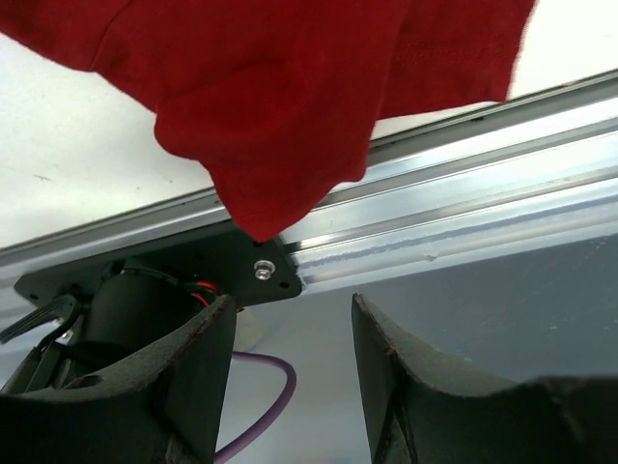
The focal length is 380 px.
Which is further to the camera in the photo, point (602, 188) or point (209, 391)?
point (602, 188)

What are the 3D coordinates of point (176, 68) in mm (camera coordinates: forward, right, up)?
(158, -59, 71)

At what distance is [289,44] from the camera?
14.9 cm

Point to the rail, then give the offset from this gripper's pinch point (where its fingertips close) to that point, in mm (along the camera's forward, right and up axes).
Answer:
(463, 213), offset (64, 92, 37)

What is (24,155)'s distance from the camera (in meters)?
0.20

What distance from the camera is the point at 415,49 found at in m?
0.15

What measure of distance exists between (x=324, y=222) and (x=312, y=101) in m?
0.09

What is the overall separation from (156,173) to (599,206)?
0.799 feet

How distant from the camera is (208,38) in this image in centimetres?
15.1

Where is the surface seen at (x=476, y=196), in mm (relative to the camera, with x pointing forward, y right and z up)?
(204, 88, 21)

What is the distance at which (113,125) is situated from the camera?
7.29 inches

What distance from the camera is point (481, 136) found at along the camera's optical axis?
0.591 feet

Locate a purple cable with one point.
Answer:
(291, 386)

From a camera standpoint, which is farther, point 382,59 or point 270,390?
point 270,390

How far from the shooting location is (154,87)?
0.16m

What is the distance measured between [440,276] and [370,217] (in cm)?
7.3

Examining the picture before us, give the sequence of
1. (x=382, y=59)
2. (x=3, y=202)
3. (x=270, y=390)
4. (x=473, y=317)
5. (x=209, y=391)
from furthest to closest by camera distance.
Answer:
(x=270, y=390) > (x=473, y=317) > (x=3, y=202) > (x=382, y=59) > (x=209, y=391)

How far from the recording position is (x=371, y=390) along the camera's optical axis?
0.10 m
